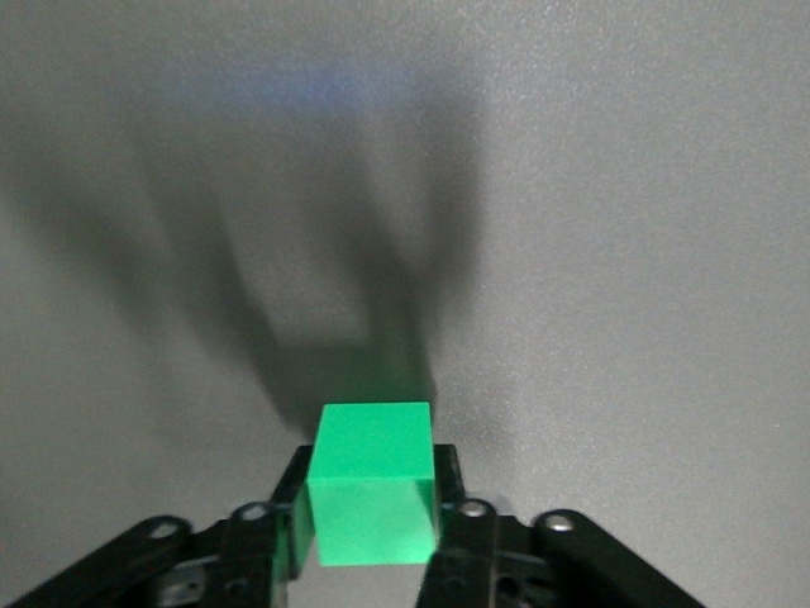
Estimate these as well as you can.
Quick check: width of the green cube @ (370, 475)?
1.3 inches

